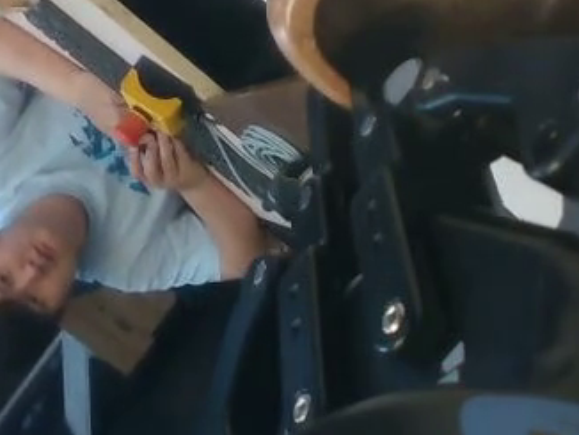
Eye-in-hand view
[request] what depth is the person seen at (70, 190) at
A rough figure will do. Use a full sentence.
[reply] The person seen at (70, 190) is at a depth of 189 cm.
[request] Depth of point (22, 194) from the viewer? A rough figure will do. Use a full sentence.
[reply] As far as I can tell, point (22, 194) is 187 cm from the camera.
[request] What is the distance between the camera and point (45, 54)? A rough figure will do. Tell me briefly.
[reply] The camera's distance to point (45, 54) comes out to 164 cm.
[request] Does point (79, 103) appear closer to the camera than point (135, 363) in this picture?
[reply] Yes.
